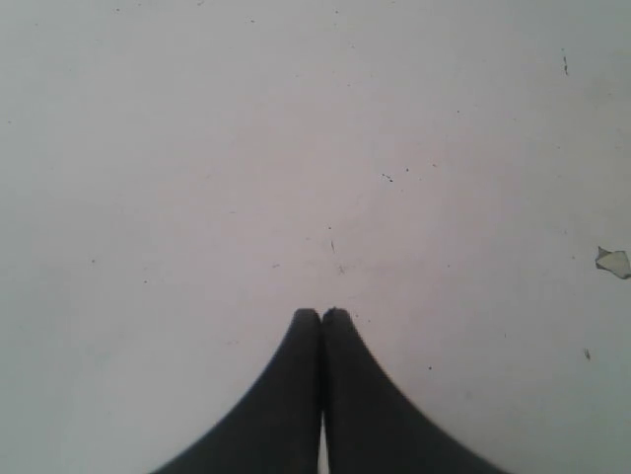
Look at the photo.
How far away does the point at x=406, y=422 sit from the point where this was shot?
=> 2.8 inches
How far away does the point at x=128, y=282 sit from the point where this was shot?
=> 10.2 inches
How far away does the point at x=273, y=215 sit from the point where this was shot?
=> 11.7 inches
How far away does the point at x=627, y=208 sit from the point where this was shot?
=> 13.1 inches
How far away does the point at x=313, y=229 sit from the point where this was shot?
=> 11.6 inches
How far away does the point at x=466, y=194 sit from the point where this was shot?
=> 12.8 inches
